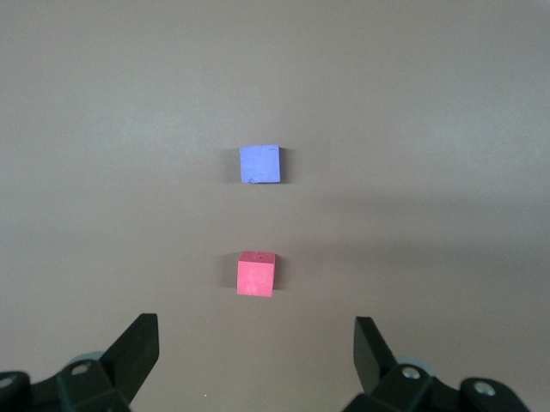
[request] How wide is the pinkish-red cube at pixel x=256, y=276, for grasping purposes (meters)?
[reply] 0.062 m
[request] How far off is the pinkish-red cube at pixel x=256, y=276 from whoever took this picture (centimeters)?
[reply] 55.6 cm
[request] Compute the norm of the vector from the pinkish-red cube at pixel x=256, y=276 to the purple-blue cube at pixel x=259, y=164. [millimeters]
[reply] 186 mm
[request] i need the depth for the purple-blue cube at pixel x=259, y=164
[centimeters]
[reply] 53.0 cm
